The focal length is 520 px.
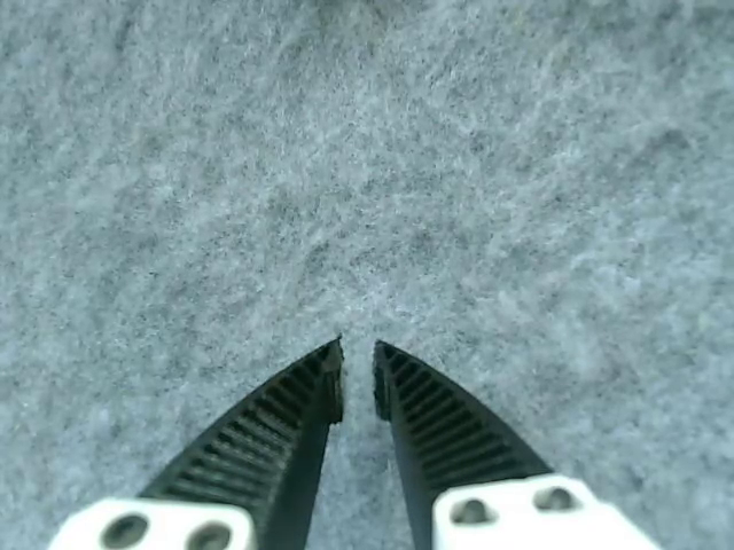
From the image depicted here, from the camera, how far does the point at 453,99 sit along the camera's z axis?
13.3 centimetres

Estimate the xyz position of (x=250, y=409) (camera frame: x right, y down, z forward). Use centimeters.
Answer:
(-2.2, 2.6, 9.9)

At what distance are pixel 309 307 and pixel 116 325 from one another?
6.3cm

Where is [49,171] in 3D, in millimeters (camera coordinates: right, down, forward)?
(-102, -34, 168)

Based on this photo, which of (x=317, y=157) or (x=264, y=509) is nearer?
(x=264, y=509)

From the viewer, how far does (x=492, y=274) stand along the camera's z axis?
0.422 ft

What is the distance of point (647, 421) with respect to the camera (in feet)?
0.389

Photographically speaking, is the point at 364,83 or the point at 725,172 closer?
the point at 725,172

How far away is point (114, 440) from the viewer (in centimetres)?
15.7

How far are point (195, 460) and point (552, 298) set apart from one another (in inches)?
3.39

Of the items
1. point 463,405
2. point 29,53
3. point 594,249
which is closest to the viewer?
point 463,405

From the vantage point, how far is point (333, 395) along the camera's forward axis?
114mm

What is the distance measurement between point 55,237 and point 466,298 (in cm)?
13.1

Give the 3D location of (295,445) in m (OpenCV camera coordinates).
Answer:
(-0.012, 0.030, 0.091)

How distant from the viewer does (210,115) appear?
15.3cm

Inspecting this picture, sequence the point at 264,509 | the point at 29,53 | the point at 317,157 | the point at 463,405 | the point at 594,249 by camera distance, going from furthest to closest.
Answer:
1. the point at 29,53
2. the point at 317,157
3. the point at 594,249
4. the point at 463,405
5. the point at 264,509

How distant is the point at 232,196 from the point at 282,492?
0.304 ft

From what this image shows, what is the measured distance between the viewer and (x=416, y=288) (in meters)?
0.134

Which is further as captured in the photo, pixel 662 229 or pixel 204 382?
pixel 204 382

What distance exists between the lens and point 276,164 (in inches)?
5.77

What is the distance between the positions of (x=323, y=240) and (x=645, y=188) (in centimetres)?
8.0

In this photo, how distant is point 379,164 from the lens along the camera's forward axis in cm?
13.8
